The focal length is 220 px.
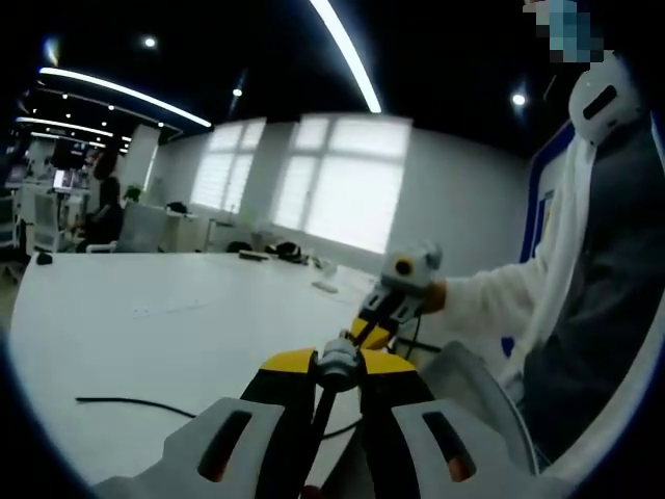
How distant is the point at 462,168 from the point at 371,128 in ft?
4.062

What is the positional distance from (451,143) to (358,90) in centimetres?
135.5

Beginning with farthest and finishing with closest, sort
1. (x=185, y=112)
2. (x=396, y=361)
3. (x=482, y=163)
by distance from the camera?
(x=185, y=112)
(x=482, y=163)
(x=396, y=361)

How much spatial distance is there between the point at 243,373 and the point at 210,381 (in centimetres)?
8.1

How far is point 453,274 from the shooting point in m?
2.177

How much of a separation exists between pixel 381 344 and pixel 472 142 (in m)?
2.773

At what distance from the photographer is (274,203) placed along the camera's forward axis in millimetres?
2938

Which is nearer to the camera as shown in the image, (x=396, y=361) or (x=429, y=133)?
(x=396, y=361)

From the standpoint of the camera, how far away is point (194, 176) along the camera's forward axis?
11.698 feet

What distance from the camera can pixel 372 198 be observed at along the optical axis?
8.193ft

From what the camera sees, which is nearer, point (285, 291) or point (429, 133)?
point (285, 291)

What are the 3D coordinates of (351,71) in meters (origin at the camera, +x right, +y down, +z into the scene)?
(0.144, -1.636, 1.496)

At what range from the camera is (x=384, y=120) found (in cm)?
240.1

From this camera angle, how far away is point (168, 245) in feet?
8.985

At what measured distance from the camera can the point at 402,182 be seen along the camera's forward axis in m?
2.354

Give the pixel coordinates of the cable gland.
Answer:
[335, 360]

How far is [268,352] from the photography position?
502 mm

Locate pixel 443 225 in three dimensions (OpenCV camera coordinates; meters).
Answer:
(1.184, -0.294, 2.213)
